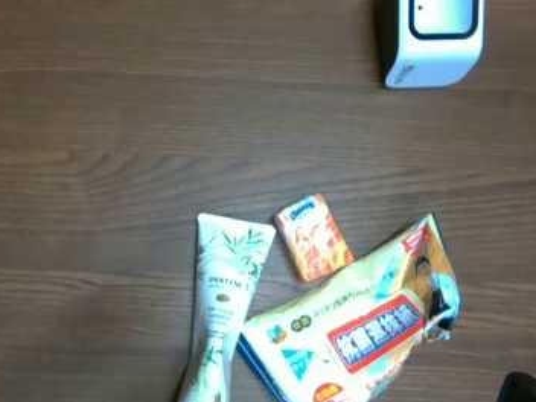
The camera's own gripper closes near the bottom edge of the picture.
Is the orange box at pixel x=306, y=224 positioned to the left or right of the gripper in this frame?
right

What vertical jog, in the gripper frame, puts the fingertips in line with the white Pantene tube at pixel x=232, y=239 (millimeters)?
152 down

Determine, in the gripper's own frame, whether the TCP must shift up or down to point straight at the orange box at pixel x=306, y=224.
down

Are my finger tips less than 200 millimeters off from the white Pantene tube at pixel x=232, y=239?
no

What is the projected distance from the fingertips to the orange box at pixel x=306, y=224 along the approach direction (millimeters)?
364

